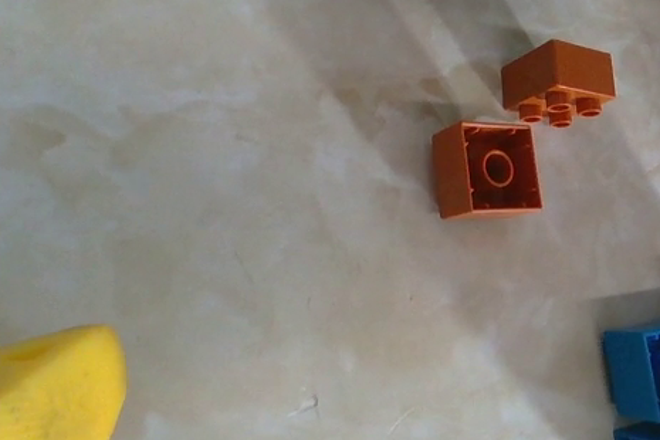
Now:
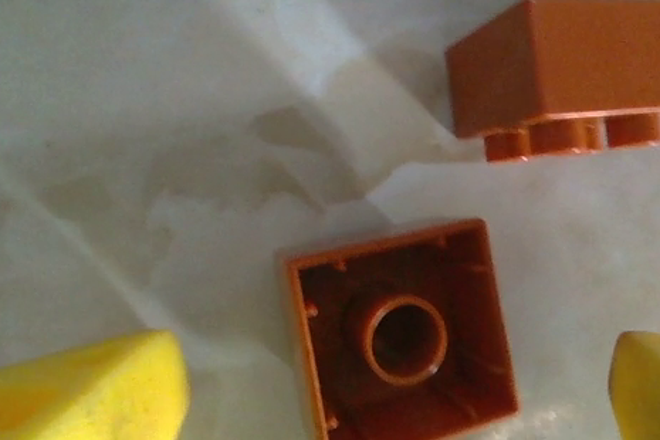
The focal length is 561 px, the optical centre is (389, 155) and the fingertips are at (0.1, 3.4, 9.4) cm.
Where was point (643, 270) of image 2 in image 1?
[587, 194]
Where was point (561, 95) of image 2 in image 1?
[563, 79]
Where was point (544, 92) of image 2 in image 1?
[557, 76]
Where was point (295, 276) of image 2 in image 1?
[462, 128]
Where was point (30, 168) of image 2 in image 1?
[331, 79]
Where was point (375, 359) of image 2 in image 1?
[486, 172]
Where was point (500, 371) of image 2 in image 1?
[534, 189]
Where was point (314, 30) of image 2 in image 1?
[447, 47]
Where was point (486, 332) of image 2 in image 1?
[529, 173]
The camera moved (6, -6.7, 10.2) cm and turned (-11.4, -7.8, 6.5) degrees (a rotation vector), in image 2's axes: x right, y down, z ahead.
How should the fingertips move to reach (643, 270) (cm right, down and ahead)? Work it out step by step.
Same point in image 1: (587, 194)
Lens distortion: small
With the camera's turn undone = (587, 194) rotated by (11.4, 7.8, -6.5) degrees = (677, 52)
Parallax in y = 52 - 270 = -218 px
Pixels from centre = 52 - 155 = -103 px
Depth = (focal length * move down - pixels from centre * move ahead) / parallax = (561 * (-6.7) - (-103) * 10.2) / (-218) = (-3758.7 - (-1050.6)) / (-218) = -2708.1 / (-218) = 12.4 cm
Right of the camera = (x - centre x) * depth / focal length = (643 - 389) * 12.4 / 561 = 5.6 cm
Down from the camera = (y - centre y) * depth / focal length = (270 - 155) * 12.4 / 561 = 2.5 cm
From the fingertips = (right, down, depth) - fingertips = (5.6, 2.5, 12.4) - (0.1, 3.4, 9.4) = (5.5, -0.9, 3.0) cm
Would the fingertips close on that exact spot? no
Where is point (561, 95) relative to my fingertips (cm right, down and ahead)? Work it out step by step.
Same point in image 1: (563, 79)
Lens distortion: small
With the camera's turn undone = (563, 79) rotated by (11.4, 7.8, -6.5) degrees = (645, -74)
Parallax in y = -74 - 95 = -169 px
Pixels from centre = -74 - 155 = -229 px
Depth = (focal length * move down - pixels from centre * move ahead) / parallax = (561 * (-6.7) - (-229) * 10.2) / (-169) = (-3758.7 - (-2335.8)) / (-169) = -1422.9 / (-169) = 8.4 cm
Right of the camera = (x - centre x) * depth / focal length = (561 - 389) * 8.4 / 561 = 2.6 cm
Down from the camera = (y - centre y) * depth / focal length = (95 - 155) * 8.4 / 561 = -0.9 cm
From the fingertips = (right, down, depth) - fingertips = (2.6, -0.9, 8.4) - (0.1, 3.4, 9.4) = (2.5, -4.3, -1.0) cm
Would the fingertips close on that exact spot? no
